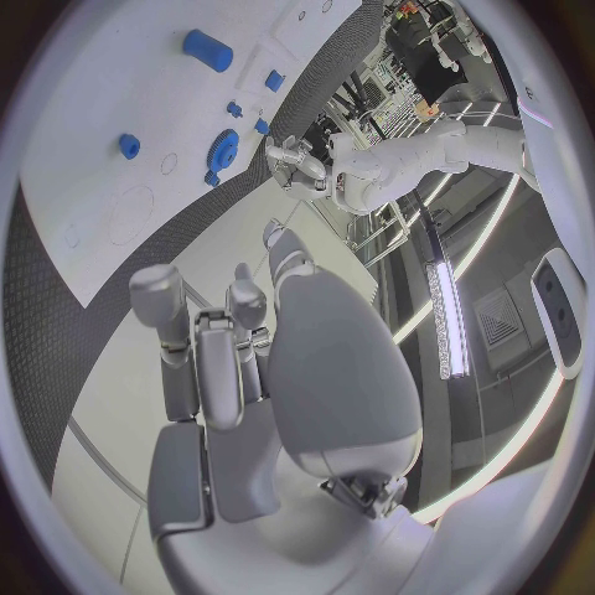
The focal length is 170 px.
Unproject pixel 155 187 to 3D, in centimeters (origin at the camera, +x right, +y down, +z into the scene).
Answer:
(-16.3, -10.5, 14.4)

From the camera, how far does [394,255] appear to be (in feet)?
9.24

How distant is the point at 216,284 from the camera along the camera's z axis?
103.7 centimetres

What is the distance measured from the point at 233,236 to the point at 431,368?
8.690ft

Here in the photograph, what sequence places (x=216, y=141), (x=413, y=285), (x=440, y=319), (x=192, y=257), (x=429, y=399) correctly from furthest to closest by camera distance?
(x=413, y=285) > (x=429, y=399) > (x=192, y=257) > (x=440, y=319) > (x=216, y=141)

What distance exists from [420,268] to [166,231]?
121.58 inches

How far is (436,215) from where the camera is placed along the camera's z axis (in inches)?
110.97

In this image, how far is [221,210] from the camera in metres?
0.45

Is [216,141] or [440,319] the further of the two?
[440,319]

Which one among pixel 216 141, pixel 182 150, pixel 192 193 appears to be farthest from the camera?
pixel 192 193

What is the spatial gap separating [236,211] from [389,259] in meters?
2.90

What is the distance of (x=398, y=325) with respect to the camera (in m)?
2.25

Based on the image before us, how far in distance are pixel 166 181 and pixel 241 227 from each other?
105.5 centimetres

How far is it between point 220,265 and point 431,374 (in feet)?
8.74

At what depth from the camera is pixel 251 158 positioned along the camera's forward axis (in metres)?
0.35

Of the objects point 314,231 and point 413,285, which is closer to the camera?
point 314,231

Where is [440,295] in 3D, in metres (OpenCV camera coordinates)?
(0.595, -0.009, 0.519)

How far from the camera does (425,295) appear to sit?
6.716 ft

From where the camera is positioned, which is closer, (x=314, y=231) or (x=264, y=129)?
(x=264, y=129)

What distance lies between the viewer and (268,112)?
0.25 metres

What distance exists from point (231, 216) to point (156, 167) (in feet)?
3.49

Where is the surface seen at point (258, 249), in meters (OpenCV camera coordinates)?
(-0.260, -0.298, 1.253)

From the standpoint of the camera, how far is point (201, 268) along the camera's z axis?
965 mm
